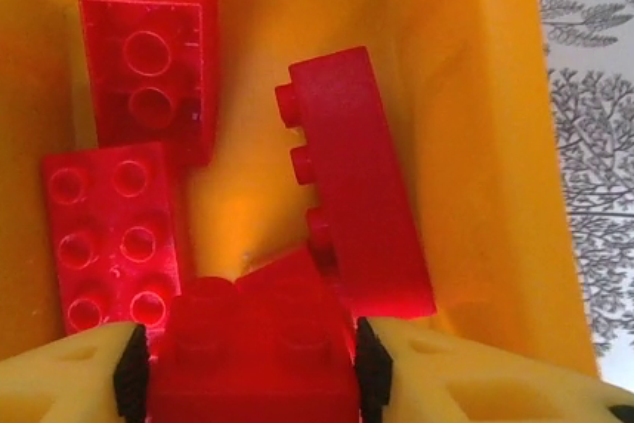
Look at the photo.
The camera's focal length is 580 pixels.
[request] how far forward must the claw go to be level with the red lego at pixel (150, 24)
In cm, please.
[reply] Something like 7.4cm.
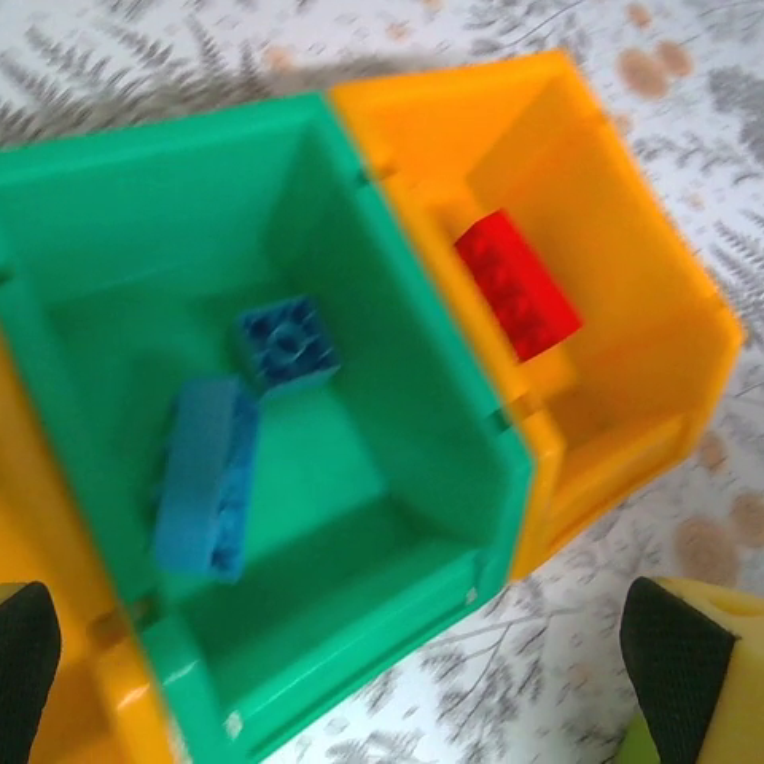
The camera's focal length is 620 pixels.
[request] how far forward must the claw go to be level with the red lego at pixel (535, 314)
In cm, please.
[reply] Something like 18.7cm.
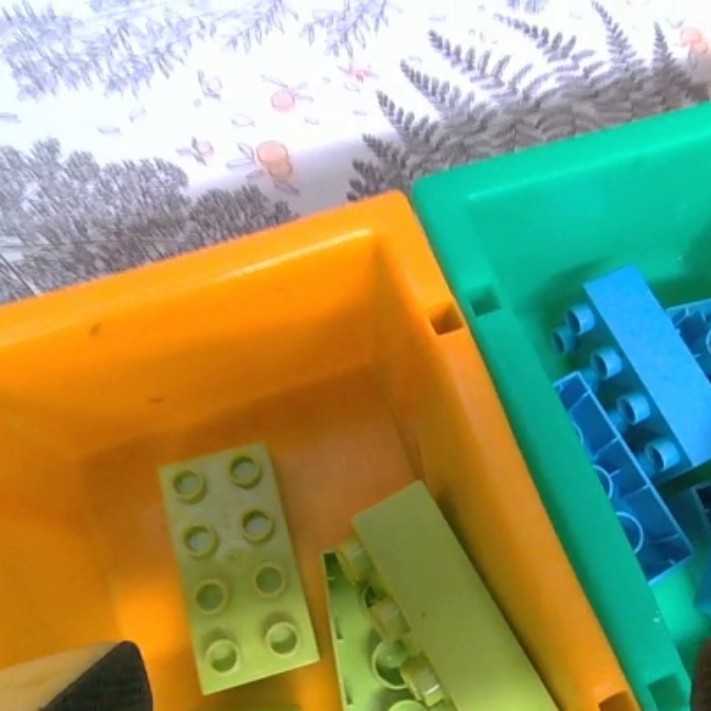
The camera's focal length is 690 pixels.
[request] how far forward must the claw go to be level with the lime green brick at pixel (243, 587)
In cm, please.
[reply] Something like 7.8cm.
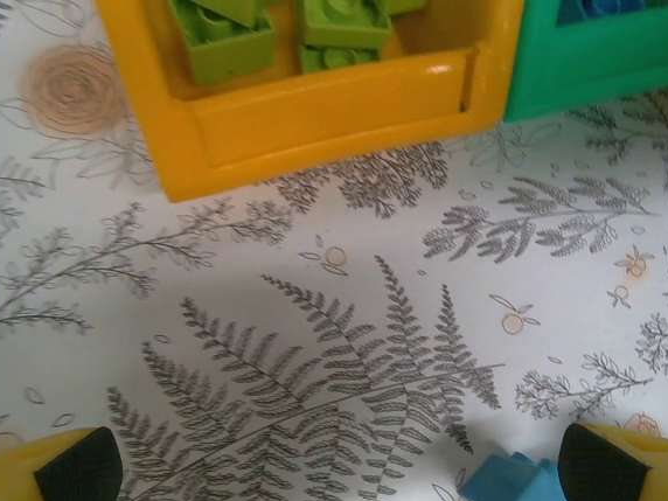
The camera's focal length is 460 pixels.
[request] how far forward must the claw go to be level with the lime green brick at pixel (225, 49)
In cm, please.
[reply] Something like 10.9cm.
